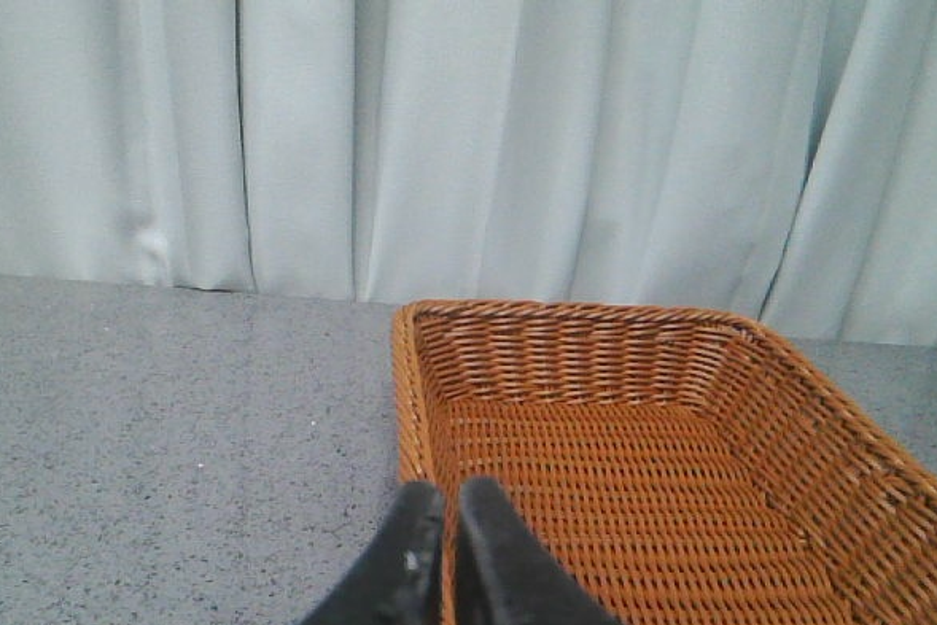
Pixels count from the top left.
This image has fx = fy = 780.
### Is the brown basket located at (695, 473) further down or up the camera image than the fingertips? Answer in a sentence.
The brown basket located at (695, 473) is further up in the camera image.

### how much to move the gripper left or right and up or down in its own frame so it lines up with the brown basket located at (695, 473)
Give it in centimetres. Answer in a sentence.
Go 14.3 cm to the right and 14.7 cm down.

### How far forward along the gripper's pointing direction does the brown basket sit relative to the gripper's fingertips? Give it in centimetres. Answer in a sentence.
It's 28.9 cm.

